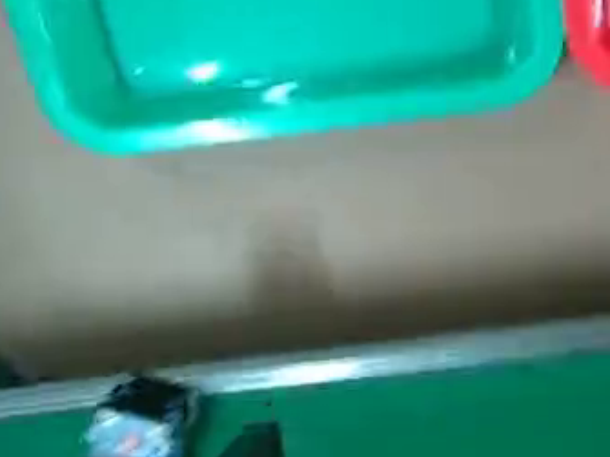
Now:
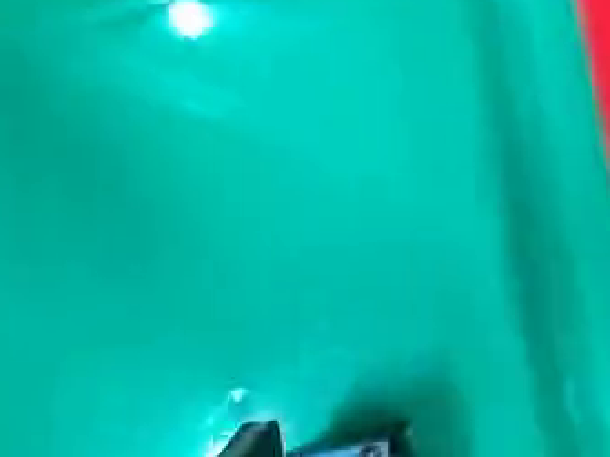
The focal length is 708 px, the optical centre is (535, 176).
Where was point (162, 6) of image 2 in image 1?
out of view
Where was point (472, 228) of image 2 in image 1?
out of view
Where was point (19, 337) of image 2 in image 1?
out of view
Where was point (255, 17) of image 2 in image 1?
out of view
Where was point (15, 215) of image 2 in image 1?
out of view
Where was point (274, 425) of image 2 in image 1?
on the gripper
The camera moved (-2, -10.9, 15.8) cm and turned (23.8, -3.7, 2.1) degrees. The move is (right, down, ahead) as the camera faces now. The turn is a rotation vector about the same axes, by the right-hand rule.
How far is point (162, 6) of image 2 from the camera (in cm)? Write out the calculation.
Match in image 1: out of view, so can't triangulate
Depth ≈ 24.6 cm
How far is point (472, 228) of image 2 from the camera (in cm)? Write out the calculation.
Match in image 1: out of view, so can't triangulate
Depth ≈ 22.7 cm
